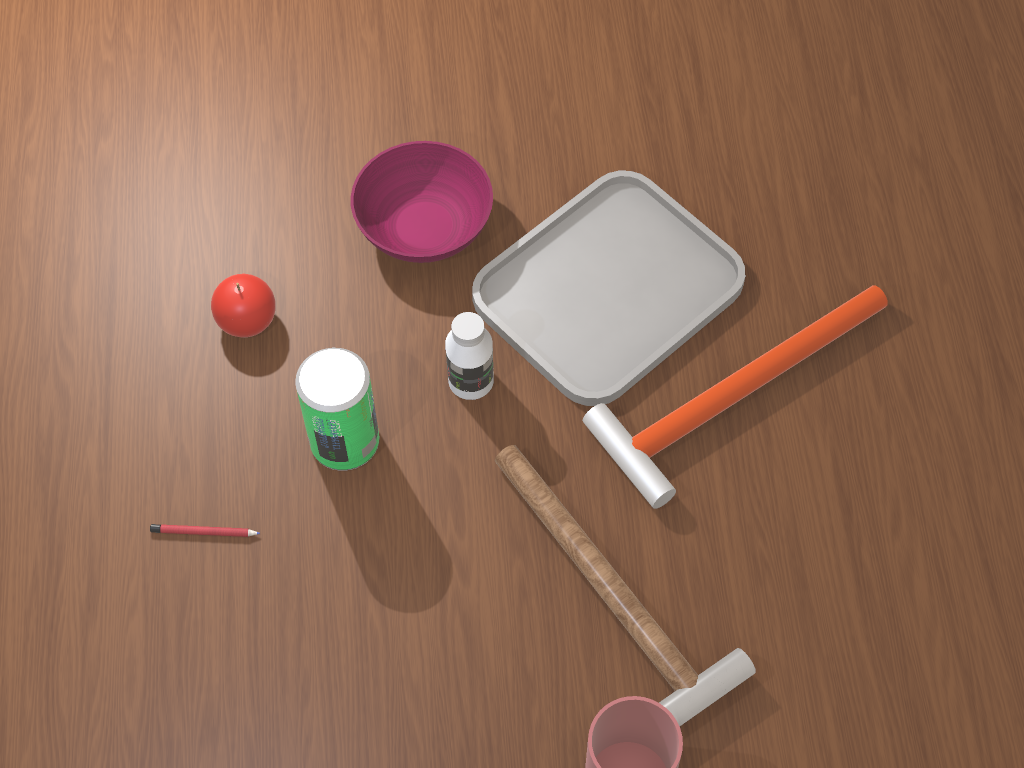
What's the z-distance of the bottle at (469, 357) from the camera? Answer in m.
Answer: 1.6
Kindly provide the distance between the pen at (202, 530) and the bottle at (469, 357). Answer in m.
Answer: 0.3
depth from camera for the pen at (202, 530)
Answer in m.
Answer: 1.6
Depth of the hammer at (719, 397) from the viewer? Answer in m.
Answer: 1.6
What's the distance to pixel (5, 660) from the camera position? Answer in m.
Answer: 1.5
